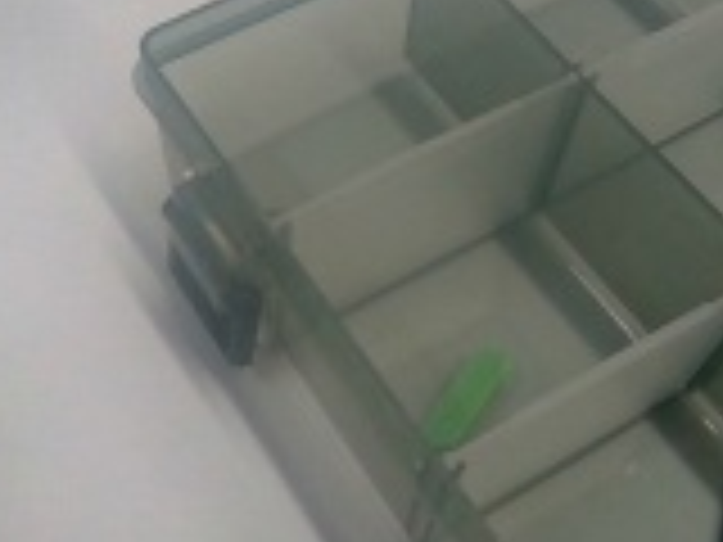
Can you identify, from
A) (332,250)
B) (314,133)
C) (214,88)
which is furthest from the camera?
(314,133)

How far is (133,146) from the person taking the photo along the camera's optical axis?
22.1 centimetres

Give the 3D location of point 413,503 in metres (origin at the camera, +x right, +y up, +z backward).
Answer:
(0.008, -0.037, -0.155)

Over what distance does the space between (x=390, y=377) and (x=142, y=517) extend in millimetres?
55

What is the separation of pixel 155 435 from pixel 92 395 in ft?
0.05

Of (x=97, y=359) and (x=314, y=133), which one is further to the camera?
(x=314, y=133)

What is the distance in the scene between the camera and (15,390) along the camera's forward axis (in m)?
0.19

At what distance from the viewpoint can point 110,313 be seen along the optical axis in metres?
0.20

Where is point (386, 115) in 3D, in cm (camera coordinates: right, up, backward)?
(0.5, 3.4, -22.7)

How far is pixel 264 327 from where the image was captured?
0.18 meters

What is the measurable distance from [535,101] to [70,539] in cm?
11.4

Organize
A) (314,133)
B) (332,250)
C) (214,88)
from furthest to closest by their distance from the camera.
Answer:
(314,133), (214,88), (332,250)

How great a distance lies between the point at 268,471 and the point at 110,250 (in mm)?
61

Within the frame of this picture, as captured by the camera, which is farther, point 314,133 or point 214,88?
point 314,133

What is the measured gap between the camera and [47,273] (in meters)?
0.20

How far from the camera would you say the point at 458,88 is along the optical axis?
0.22m

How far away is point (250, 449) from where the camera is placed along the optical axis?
0.18m

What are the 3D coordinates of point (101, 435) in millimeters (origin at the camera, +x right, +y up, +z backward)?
(-50, -32, -183)

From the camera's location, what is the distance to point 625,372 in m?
0.16

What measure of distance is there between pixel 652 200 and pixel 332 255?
0.06 m

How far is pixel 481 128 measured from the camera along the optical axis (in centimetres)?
17.4

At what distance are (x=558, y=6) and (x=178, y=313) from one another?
0.12 metres
